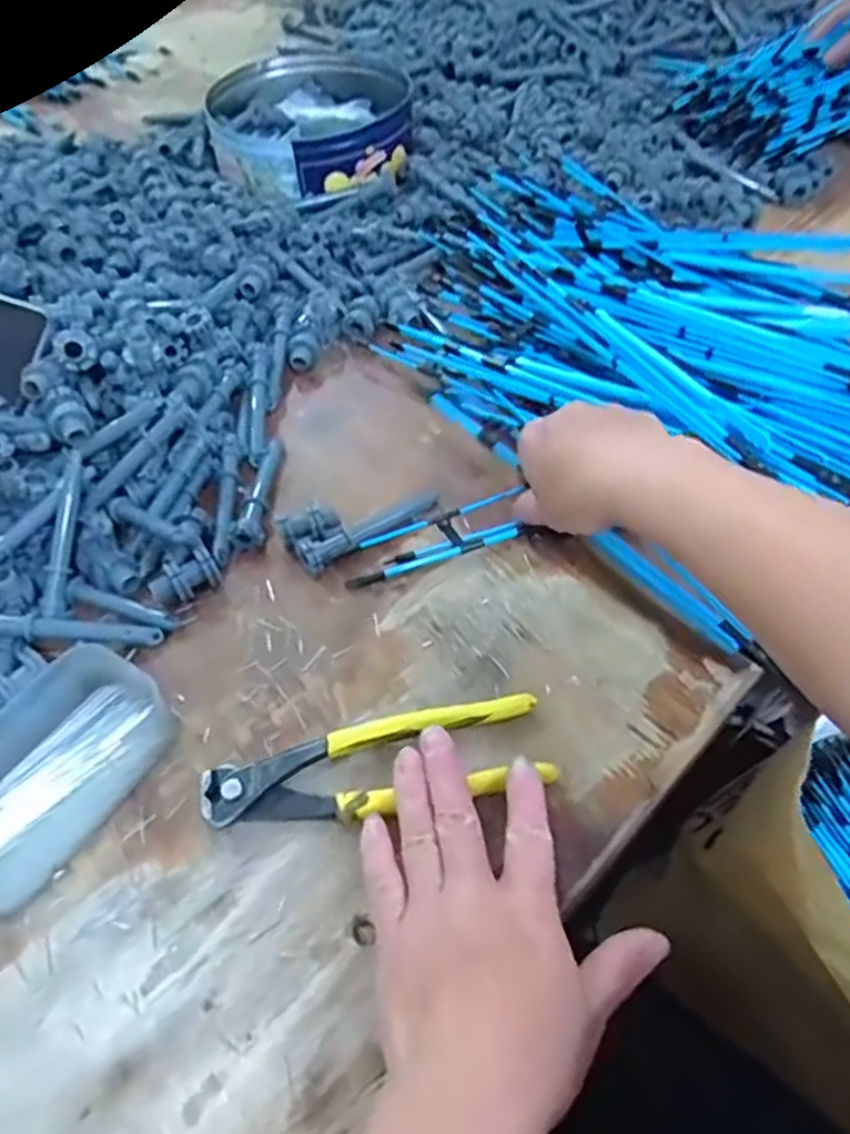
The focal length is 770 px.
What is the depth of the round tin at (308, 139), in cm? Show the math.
Opposite edges: (205, 121), (412, 121)
Actual size parallel to the image plane ~ 19.6 cm
Apparent size = 412 - 205 = 207 px
Distance = focal length * actual size / apparent size = 770 * 19.6 / 207 = 72.9 cm
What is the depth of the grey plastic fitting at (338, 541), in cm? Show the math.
Opposite edges: (291, 553), (436, 495)
Actual size parallel to the image plane ~ 9.3 cm
Apparent size = sqrt((436 - 291)**2 + (553 - 495)**2) = 156 px
Distance = focal length * actual size / apparent size = 770 * 9.3 / 156 = 45.9 cm
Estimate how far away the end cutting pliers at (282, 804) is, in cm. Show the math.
Opposite edges: (201, 778), (534, 710)
Actual size parallel to the image plane ~ 16.2 cm
Apparent size = sqrt((534 - 201)**2 + (778 - 710)**2) = 340 px
Distance = focal length * actual size / apparent size = 770 * 16.2 / 340 = 36.7 cm
